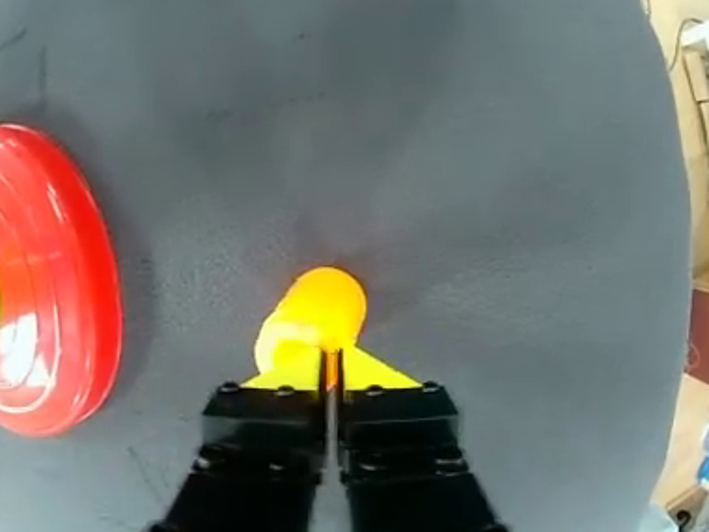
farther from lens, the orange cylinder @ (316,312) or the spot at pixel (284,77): The spot at pixel (284,77)
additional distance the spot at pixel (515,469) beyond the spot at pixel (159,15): 4.6 cm
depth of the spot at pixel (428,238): 15.7 cm
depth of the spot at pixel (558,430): 17.8 cm
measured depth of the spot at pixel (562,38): 14.1 cm
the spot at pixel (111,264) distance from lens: 15.4 cm
